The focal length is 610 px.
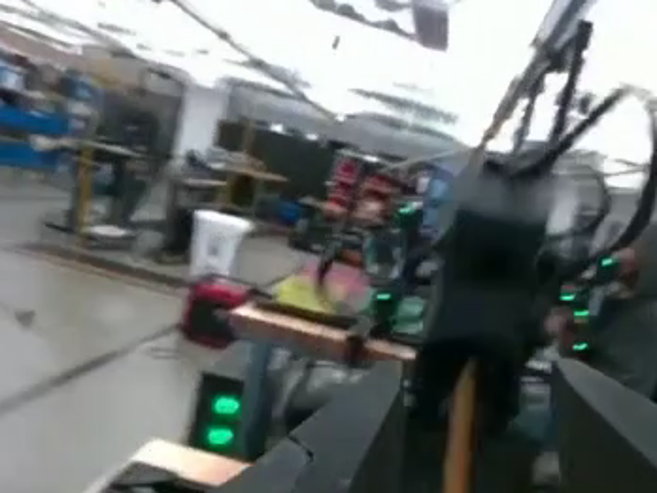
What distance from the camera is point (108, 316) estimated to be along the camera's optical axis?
4374 millimetres

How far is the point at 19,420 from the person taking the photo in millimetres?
2758

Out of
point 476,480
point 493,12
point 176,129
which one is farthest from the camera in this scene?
point 176,129

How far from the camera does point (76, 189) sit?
239.13 inches

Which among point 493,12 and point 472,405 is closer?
point 472,405

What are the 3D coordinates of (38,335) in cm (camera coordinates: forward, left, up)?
(376.4, 163.4, -51.6)

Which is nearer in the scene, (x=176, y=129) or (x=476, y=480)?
(x=476, y=480)

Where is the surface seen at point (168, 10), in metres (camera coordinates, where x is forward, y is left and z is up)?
(5.877, 1.390, 2.103)

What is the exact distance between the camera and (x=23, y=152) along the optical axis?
19.912 ft

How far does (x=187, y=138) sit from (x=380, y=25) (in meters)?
2.02

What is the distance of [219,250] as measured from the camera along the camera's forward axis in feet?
17.79

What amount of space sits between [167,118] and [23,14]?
142.2 cm

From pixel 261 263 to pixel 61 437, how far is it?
3050mm

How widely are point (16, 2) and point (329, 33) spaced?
265.2cm

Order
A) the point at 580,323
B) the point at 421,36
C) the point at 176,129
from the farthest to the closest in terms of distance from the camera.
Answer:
the point at 176,129, the point at 421,36, the point at 580,323

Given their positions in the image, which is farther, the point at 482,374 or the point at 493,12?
the point at 493,12

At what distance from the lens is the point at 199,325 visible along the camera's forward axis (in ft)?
13.61

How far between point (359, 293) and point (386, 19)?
388.5cm

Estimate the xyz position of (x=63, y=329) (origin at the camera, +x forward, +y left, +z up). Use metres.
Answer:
(3.957, 1.578, -0.511)

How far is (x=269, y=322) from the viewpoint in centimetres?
178.4

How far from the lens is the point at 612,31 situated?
4223mm

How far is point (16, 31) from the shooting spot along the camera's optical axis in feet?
19.12

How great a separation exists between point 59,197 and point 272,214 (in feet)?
6.91
